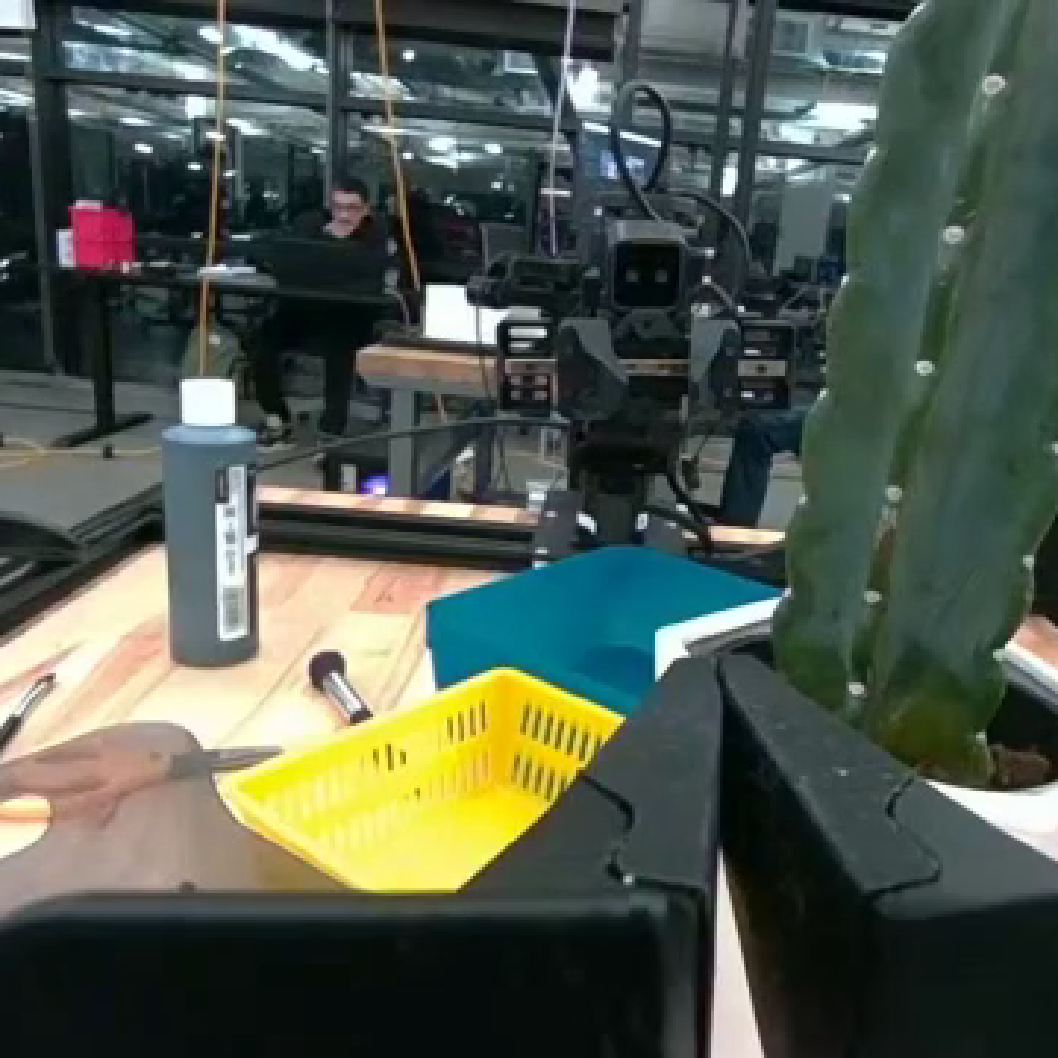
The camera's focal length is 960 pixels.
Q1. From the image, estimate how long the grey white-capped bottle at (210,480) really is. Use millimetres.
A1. ~164 millimetres

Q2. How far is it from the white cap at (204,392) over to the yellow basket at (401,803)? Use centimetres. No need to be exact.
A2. ~27 centimetres

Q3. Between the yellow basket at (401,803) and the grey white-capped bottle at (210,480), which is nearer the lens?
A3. The yellow basket

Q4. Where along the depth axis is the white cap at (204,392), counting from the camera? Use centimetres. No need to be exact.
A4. ~53 centimetres

